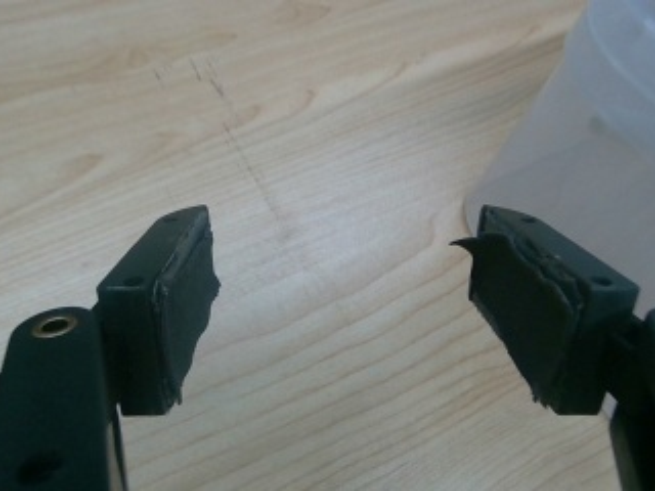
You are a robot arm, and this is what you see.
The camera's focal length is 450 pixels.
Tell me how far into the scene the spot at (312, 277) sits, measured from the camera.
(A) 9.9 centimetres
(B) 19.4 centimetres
(B) 19.4 centimetres
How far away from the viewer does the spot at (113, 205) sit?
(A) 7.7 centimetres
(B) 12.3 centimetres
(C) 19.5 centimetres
(C) 19.5 centimetres
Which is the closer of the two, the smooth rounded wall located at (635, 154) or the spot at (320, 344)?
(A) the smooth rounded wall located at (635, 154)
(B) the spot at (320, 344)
(A) the smooth rounded wall located at (635, 154)
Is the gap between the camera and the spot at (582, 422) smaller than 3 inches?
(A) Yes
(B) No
(B) No
